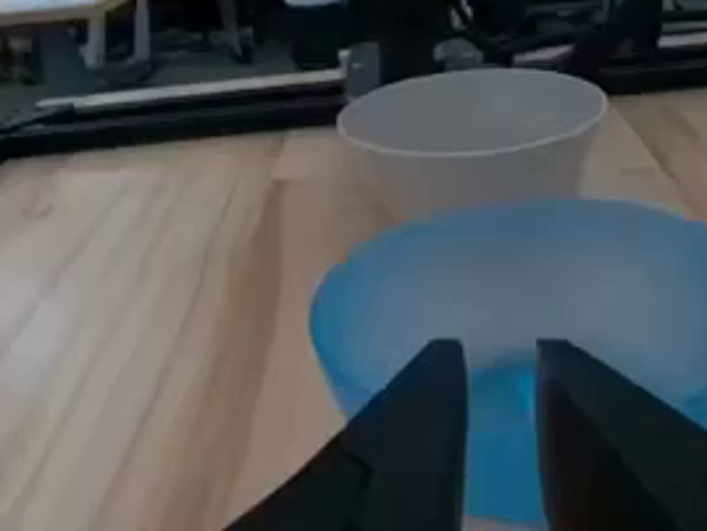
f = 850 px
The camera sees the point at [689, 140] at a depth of 23.8 in.
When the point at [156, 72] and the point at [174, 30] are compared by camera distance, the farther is the point at [174, 30].
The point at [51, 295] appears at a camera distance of 20.7 in.
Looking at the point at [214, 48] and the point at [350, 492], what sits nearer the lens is the point at [350, 492].
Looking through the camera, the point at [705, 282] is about 12.6 in away.
